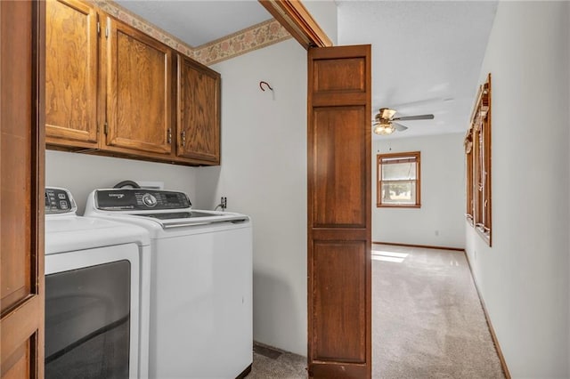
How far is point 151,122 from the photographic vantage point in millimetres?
1936

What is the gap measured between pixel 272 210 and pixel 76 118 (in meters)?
1.33

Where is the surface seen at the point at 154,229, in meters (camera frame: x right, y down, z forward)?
(-0.60, 0.18, 1.34)

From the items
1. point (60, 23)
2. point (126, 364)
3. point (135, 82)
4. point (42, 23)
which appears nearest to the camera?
point (42, 23)

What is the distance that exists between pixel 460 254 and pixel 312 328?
192 inches

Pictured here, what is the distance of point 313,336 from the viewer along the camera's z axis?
186 cm

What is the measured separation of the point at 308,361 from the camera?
1.87m

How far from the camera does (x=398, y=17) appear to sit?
2.19 meters

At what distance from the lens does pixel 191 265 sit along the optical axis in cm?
146

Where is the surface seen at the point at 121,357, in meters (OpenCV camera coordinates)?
(-0.67, 0.69, 1.18)

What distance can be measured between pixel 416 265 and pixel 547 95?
3.99 m

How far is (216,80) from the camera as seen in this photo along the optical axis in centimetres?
244

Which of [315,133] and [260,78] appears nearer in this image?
[315,133]

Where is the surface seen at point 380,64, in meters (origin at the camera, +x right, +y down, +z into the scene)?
(0.99, -1.29, 2.99)

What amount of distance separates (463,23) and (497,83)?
56 cm

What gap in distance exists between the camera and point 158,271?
1314 millimetres

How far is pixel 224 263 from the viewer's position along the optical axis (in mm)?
1671

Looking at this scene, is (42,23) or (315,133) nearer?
(42,23)

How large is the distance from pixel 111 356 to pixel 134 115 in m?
1.35

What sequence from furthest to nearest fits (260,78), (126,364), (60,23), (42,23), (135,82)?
(260,78), (135,82), (60,23), (126,364), (42,23)

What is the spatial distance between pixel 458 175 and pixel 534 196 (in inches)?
211

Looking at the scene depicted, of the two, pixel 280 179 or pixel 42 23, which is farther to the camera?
pixel 280 179

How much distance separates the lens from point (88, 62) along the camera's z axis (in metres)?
1.59
